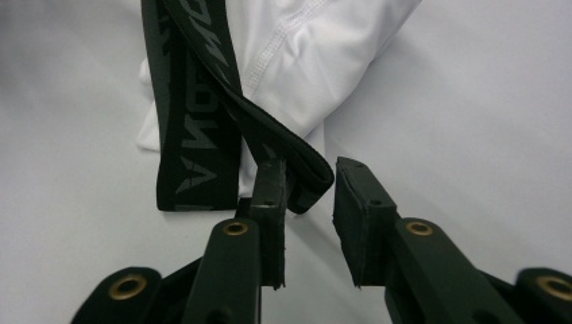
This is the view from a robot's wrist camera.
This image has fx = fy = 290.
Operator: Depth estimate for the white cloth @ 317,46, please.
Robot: 13.5 cm.
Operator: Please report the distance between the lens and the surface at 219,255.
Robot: 6.0 cm.
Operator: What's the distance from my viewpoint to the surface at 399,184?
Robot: 13.9 cm.
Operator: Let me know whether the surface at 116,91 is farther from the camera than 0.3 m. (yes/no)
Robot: No.
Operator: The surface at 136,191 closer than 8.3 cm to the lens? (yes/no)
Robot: No.
